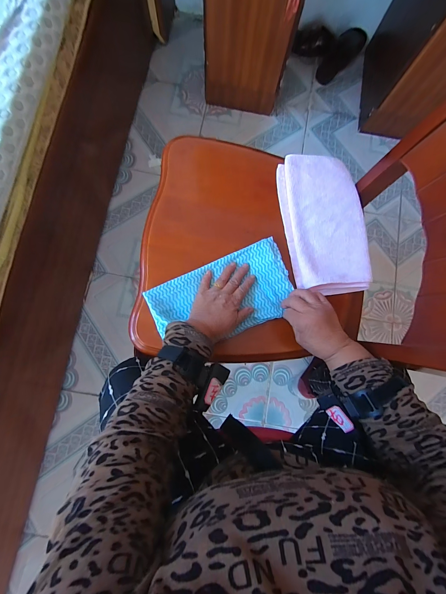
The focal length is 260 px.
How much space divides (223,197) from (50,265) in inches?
18.97

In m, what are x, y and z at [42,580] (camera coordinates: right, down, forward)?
(-0.122, 0.193, 0.173)

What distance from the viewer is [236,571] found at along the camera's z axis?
0.169m

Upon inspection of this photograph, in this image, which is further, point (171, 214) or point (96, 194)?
point (96, 194)

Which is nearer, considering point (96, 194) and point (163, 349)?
point (163, 349)

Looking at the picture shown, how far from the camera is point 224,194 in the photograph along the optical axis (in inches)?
19.30

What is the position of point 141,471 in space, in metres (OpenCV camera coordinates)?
(-0.078, 0.166, 0.243)

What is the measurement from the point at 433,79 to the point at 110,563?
123.5cm

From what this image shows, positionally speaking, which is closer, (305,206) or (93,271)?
(305,206)

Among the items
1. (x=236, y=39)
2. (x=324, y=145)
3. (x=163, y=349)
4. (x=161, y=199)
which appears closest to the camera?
(x=163, y=349)

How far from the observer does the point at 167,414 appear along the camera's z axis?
298 mm

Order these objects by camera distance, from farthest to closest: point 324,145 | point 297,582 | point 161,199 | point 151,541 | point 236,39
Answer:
point 324,145 → point 236,39 → point 161,199 → point 151,541 → point 297,582

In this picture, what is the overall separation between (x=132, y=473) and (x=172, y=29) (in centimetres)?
144.8

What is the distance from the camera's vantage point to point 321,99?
100.8cm

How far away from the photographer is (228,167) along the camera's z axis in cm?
49.8

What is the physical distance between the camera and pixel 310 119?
0.996 meters

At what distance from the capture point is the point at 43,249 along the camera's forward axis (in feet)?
2.010

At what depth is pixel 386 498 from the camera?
213 mm

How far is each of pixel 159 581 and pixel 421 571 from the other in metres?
0.173

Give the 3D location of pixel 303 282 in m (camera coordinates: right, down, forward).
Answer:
(0.146, -0.026, 0.463)

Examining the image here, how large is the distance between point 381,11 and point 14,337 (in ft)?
5.094

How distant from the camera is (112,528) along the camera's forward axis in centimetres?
19.6

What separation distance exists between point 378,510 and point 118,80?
117.1 cm
